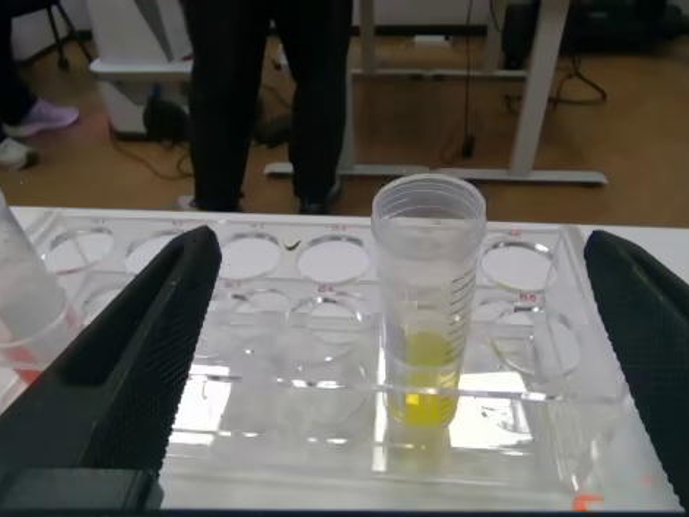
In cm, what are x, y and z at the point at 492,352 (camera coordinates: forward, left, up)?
(17.9, -5.7, -3.6)

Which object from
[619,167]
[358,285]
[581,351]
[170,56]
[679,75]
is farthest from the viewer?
[679,75]

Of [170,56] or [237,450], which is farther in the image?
[170,56]

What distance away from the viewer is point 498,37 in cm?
222.3

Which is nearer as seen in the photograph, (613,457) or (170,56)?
(613,457)

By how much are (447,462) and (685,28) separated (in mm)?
2988

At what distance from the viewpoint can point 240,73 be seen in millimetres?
1094

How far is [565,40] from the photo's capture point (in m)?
2.517

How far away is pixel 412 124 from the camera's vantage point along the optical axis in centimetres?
199.4

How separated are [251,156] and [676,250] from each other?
67.29 inches

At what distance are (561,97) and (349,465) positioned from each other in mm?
2317

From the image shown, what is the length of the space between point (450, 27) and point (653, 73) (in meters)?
1.223

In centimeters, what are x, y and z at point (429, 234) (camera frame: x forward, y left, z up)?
(11.6, -2.1, 0.6)

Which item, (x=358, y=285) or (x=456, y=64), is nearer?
(x=358, y=285)

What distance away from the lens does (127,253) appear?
0.212 m

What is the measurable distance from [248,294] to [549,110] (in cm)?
216.4

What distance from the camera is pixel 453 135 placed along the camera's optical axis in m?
1.909

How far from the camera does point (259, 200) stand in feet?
5.348

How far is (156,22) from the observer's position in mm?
1777

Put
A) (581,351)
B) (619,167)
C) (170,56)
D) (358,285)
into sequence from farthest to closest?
(170,56), (619,167), (358,285), (581,351)

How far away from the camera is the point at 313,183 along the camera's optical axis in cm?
140.0

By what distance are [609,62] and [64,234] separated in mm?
2845

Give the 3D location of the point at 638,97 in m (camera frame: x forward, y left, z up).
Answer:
(2.093, -1.343, 0.736)
